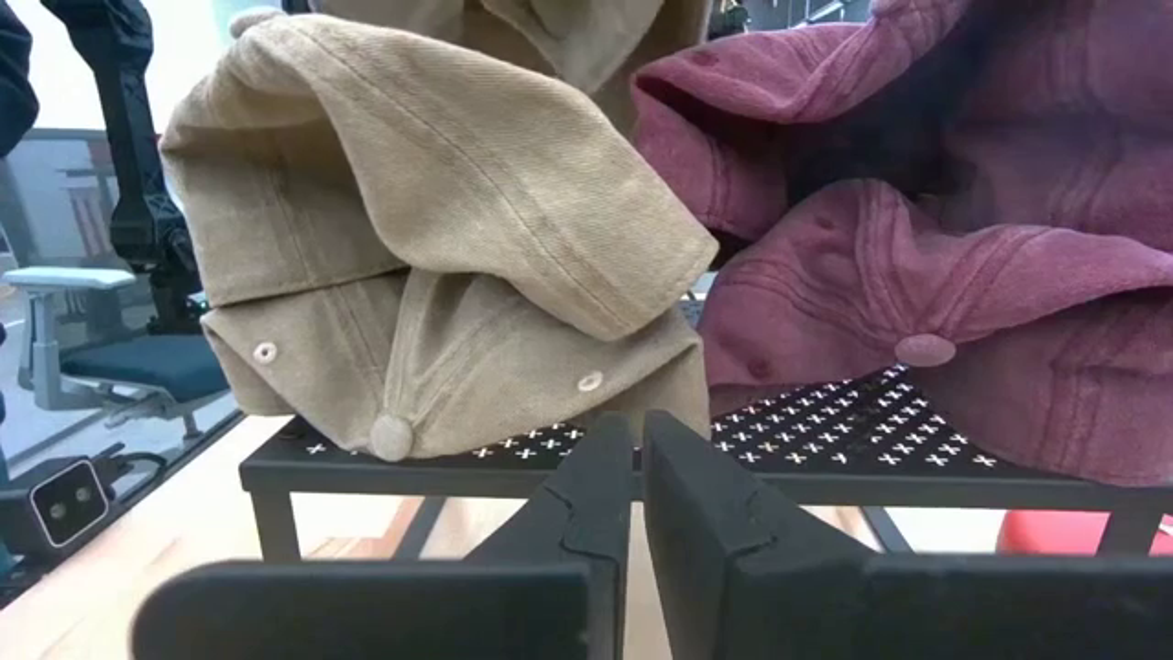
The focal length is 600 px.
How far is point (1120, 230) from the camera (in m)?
0.205
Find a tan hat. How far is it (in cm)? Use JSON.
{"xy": [490, 345], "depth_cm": 21.6}
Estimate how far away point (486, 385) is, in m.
0.217
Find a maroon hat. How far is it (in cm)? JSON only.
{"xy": [926, 149], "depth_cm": 26.0}
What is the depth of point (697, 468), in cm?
8.1
